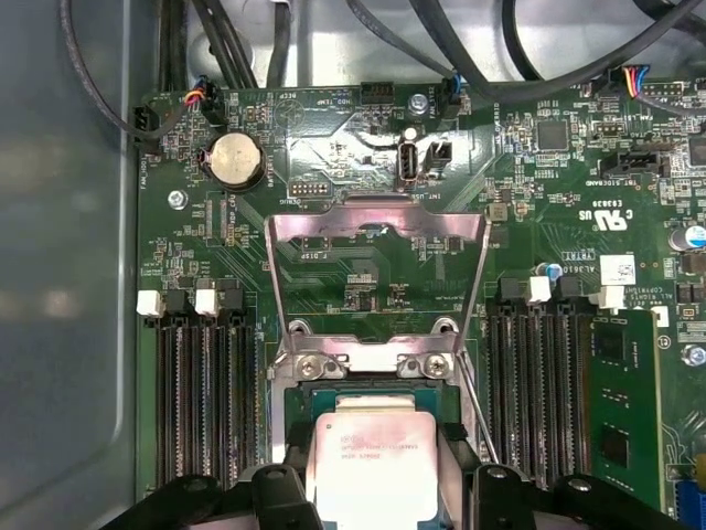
Find the depth of point (416, 489).
A) 9.6 centimetres
B) 15.1 centimetres
C) 6.1 centimetres
Answer:
B)
Give an estimate of the distance between point (702, 330) and point (374, 140).
A) 3.2 centimetres
B) 30.1 centimetres
C) 6.8 centimetres
D) 14.3 centimetres
Answer:
D)
depth of point (239, 225)
A) 31.7 centimetres
B) 16.9 centimetres
C) 59.3 centimetres
D) 9.0 centimetres
Answer:
B)
What distance is point (630, 262) from the camera at?
A) 11.0 centimetres
B) 16.5 centimetres
C) 24.6 centimetres
D) 7.4 centimetres
Answer:
B)
Please report the distance between the lens and point (702, 330).
A) 33.0 centimetres
B) 16.3 centimetres
Answer:
B)
